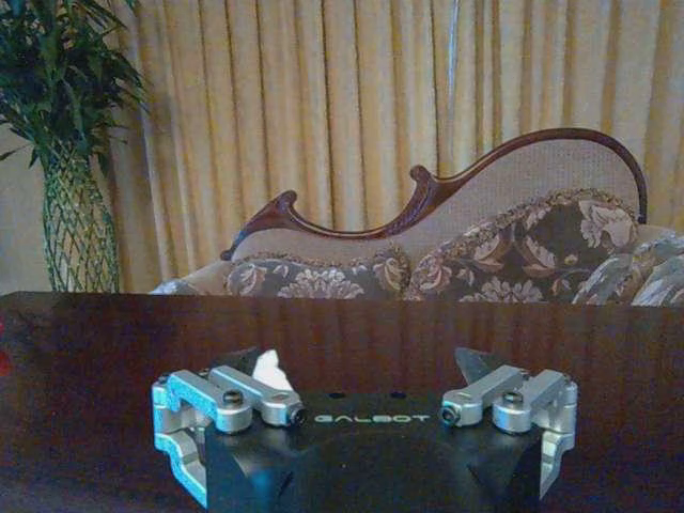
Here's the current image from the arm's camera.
Input: The spot at pixel column 241, row 286 is how far from the camera?
Output: 160 cm
Input: Q: distance between the spot at pixel column 415, row 315 and the spot at pixel column 548, row 323?
Output: 15 cm
Input: Check whether the distance from the camera to the spot at pixel column 548, row 323 exceeds 80 cm. Yes or no?
Output: no
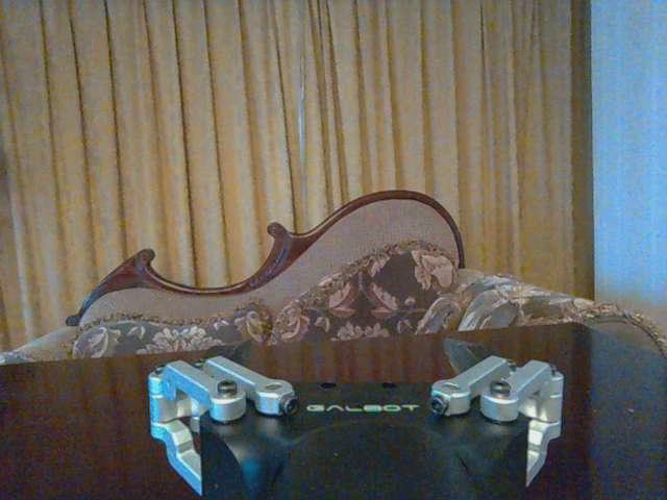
Input: The spot at pixel column 203, row 42 is how far from the camera?
Output: 216 cm
Input: Q: distance between the spot at pixel column 525, row 261 and the spot at pixel column 243, row 253?
Output: 163 cm
Input: Check whether the distance from the camera to the spot at pixel column 525, row 261 exceeds 550 cm. Yes or no?
Output: no
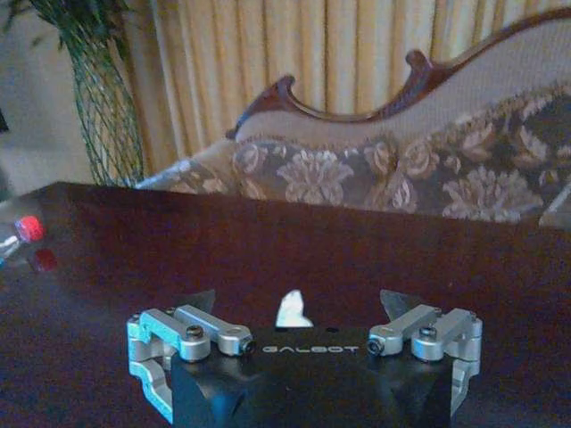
Input: The spot at pixel column 458, row 20 is how far from the camera?
Output: 172 cm
Input: Q: distance between the spot at pixel column 243, row 276 and the spot at pixel column 91, row 58?
Output: 187 cm
Input: Check whether the distance from the camera to the spot at pixel column 163, row 119 exceeds 300 cm. Yes or no?
Output: no
